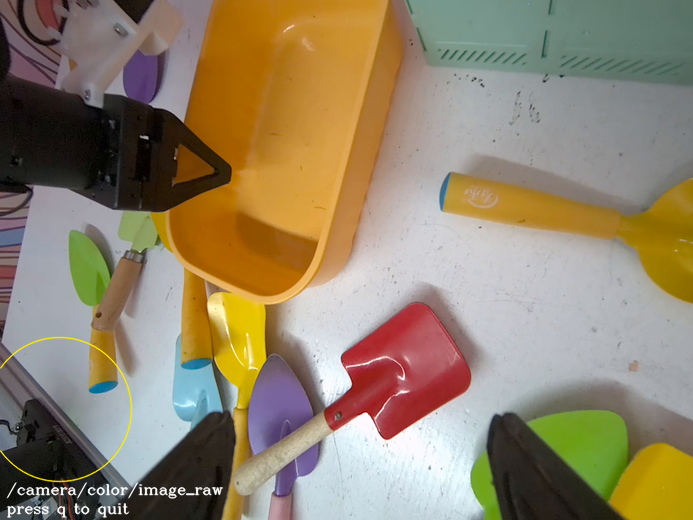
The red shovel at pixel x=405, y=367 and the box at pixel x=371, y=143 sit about 15.9 cm from each other.
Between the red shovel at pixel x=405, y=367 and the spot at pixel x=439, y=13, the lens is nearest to the spot at pixel x=439, y=13.
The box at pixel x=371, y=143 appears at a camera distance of 23.7 cm.
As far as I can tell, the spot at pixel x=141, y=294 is 40.0 cm from the camera.
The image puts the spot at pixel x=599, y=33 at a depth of 16.4 cm.
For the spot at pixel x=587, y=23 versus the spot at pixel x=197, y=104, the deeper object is the spot at pixel x=197, y=104.
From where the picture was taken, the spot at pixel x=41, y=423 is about 47.3 cm away.
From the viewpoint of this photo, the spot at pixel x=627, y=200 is 18.2 cm away.
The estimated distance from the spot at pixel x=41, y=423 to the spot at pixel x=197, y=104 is 48.0 cm.
